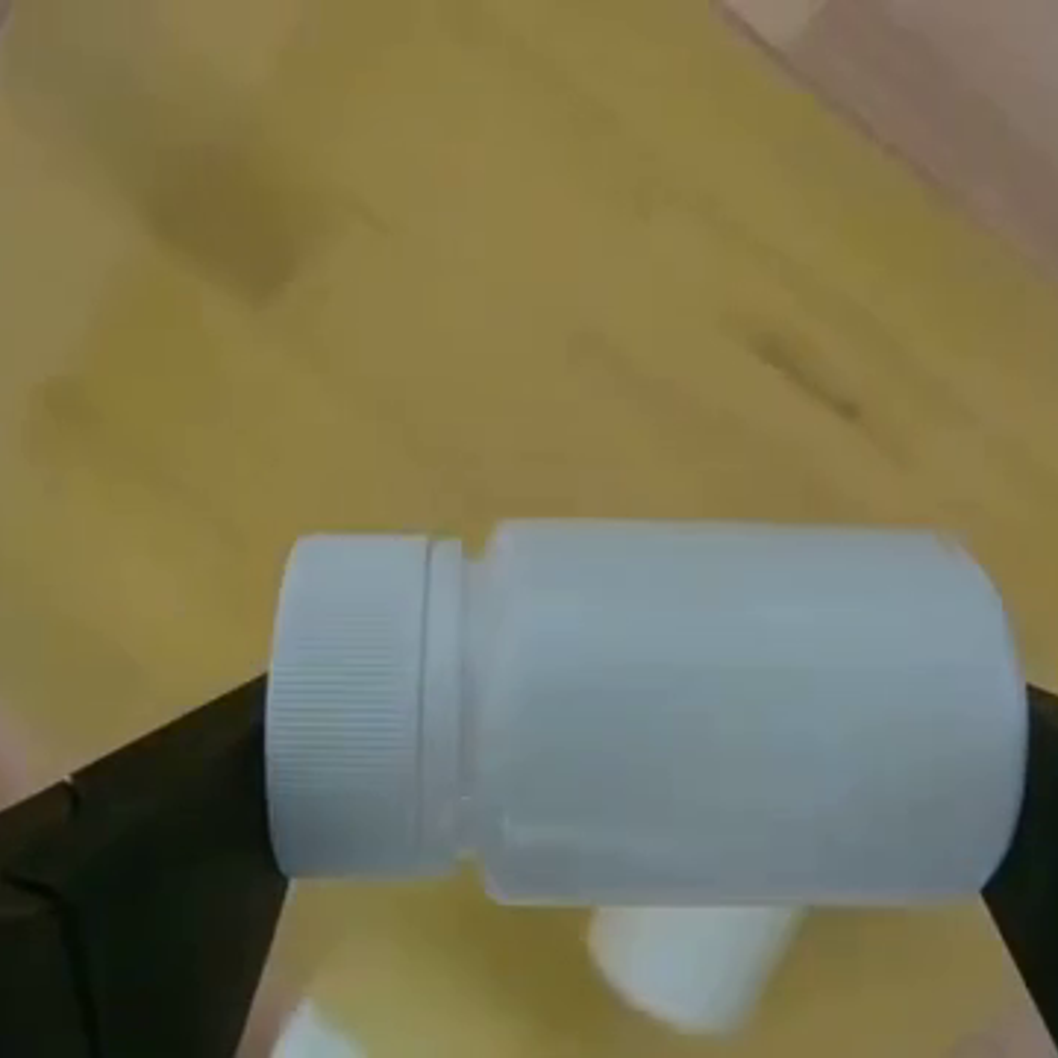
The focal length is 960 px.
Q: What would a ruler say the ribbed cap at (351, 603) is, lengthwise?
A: Best guess, 0.032 metres.
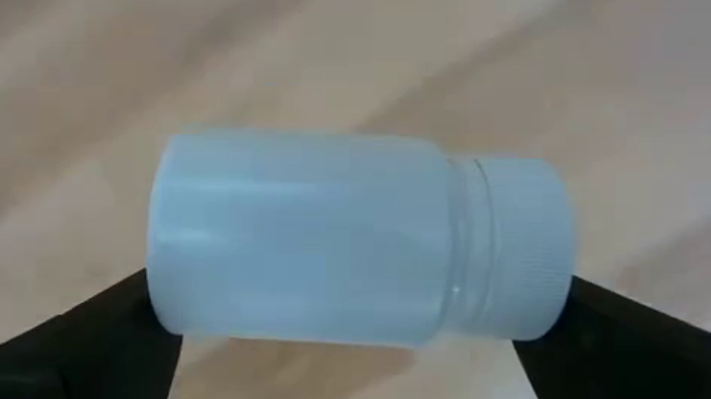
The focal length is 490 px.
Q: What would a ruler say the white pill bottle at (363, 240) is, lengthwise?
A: Best guess, 0.071 metres.
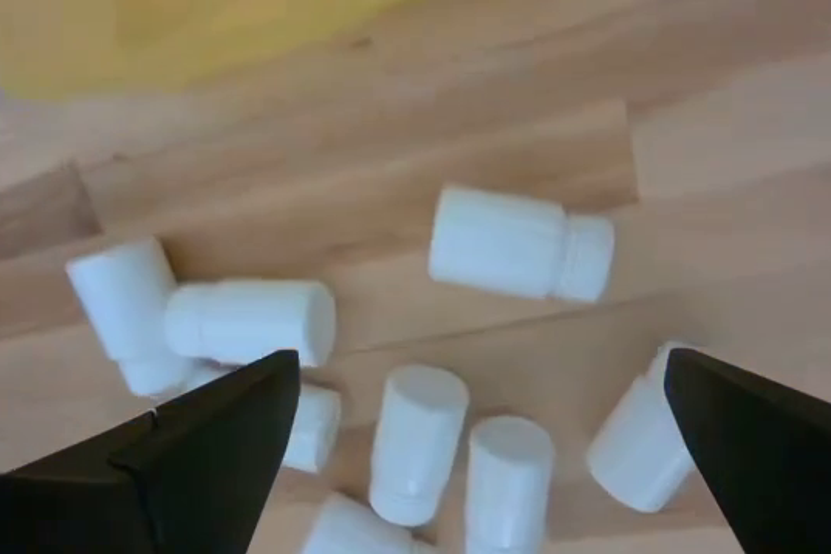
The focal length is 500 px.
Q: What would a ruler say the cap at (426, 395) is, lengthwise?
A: Best guess, 0.078 metres.
